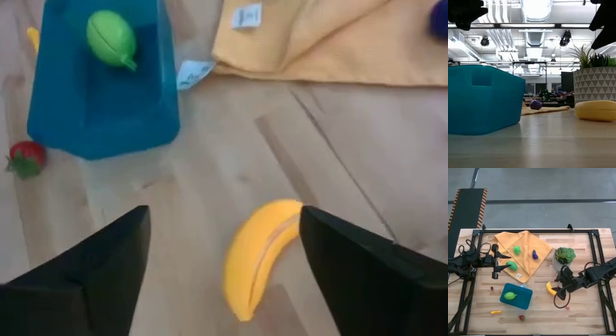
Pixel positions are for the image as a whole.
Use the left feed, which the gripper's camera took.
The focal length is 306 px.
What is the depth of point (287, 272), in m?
0.229
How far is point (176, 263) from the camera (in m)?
0.252
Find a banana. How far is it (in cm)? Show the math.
Location: (256, 257)
Opposite edges: (228, 305), (287, 199)
Apparent span = sqrt((287 - 228)^2 + (305 - 199)^2) = 121 px
Real span: about 8.5 cm
Distance from the camera = focal length * real span / apparent span = 306 * 8.5 / 121 = 21.5 cm
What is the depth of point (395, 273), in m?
0.064
